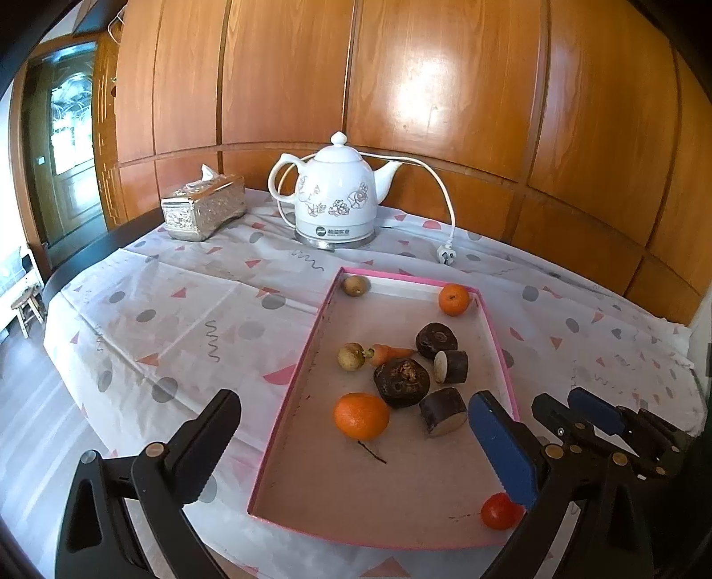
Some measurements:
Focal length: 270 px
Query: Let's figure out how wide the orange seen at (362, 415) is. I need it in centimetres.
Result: 4.0
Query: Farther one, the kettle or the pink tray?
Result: kettle
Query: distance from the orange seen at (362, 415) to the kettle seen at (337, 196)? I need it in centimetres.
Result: 34.0
